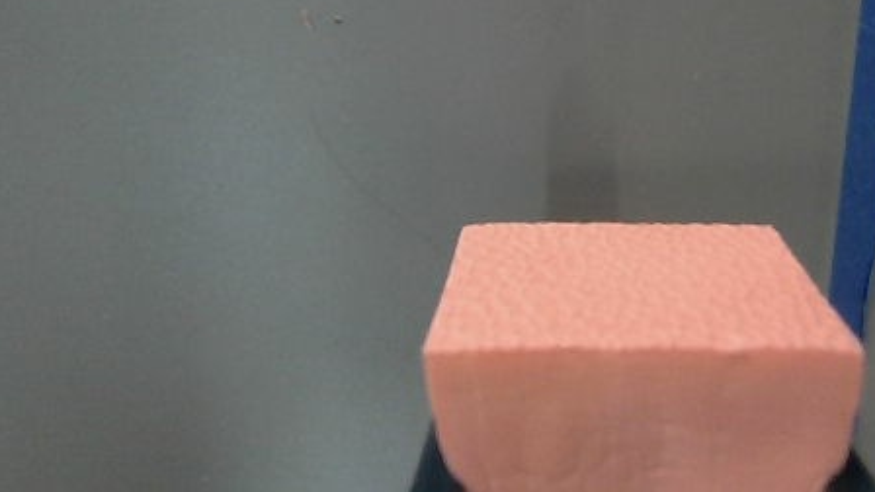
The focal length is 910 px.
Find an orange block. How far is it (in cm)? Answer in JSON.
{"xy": [645, 383], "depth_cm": 12.2}
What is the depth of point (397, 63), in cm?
20.7
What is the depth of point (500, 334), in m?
0.127
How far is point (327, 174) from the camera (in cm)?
21.1
